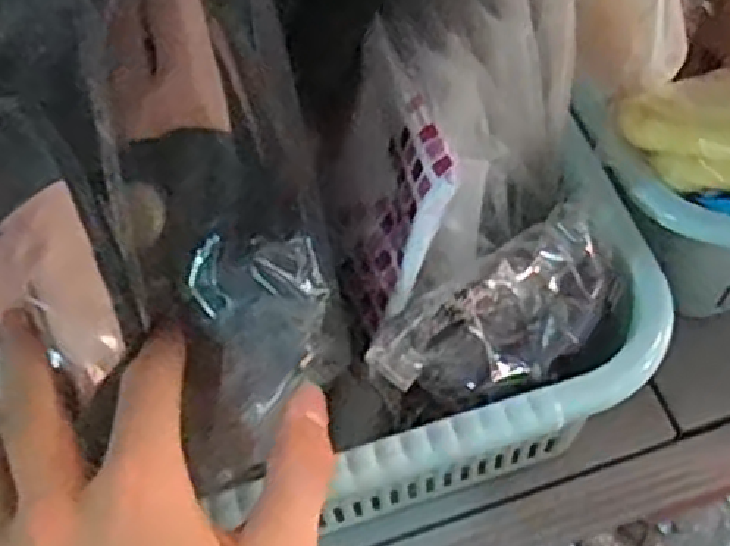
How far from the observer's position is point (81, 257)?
0.373 metres

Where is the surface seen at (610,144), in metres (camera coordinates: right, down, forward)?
(0.111, -0.059, 0.420)

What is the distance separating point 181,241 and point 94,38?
9.2 centimetres

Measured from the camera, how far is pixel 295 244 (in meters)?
0.369

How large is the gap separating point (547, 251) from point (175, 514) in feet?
0.544

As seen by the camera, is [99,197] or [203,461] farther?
[99,197]

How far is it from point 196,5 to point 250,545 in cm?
23.2

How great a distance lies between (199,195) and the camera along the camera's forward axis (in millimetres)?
398

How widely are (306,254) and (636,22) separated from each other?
19.3 centimetres

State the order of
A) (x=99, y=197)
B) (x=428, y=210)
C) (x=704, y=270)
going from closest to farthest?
(x=428, y=210) < (x=99, y=197) < (x=704, y=270)

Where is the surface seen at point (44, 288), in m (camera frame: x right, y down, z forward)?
(-0.116, 0.005, 0.371)

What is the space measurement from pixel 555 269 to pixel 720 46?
1.023 feet

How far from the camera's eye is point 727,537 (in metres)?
0.879

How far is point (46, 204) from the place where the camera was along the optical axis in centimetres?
37.7

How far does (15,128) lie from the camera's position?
0.381m

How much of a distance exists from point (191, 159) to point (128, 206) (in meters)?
0.031

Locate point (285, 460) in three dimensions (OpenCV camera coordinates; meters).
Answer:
(-0.025, 0.061, 0.316)

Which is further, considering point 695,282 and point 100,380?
point 695,282

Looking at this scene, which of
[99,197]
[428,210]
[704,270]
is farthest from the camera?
[704,270]

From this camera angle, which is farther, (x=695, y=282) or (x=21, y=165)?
(x=695, y=282)

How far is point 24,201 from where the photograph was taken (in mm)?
379

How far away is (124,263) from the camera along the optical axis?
0.387 metres

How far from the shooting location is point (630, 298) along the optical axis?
0.381 meters
